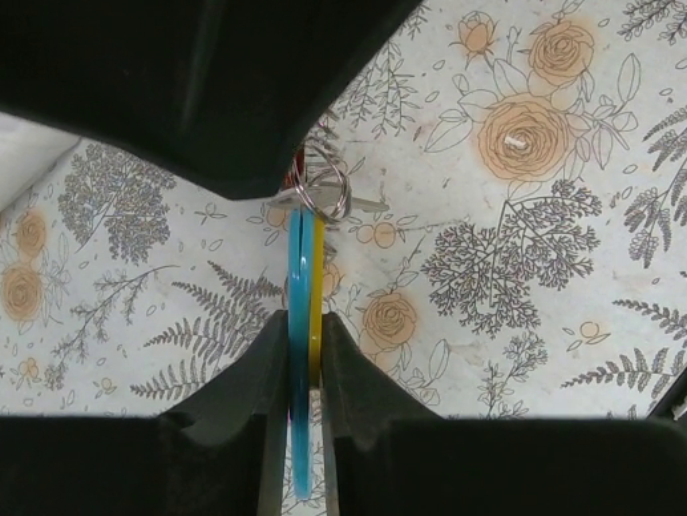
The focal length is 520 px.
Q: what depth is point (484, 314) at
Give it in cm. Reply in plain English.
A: The camera is separated from point (484, 314) by 24.5 cm.
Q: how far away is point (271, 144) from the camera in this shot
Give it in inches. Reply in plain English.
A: Point (271, 144) has a depth from the camera of 4.0 in.
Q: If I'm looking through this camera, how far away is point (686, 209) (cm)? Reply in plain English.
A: The distance from the camera to point (686, 209) is 22.0 cm.
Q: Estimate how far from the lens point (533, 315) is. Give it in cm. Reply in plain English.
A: Point (533, 315) appears at a camera distance of 23.8 cm.
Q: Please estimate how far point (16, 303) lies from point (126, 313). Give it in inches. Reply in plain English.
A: distance from point (16, 303) to point (126, 313) is roughly 3.7 in
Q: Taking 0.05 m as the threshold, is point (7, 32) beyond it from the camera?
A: Yes.
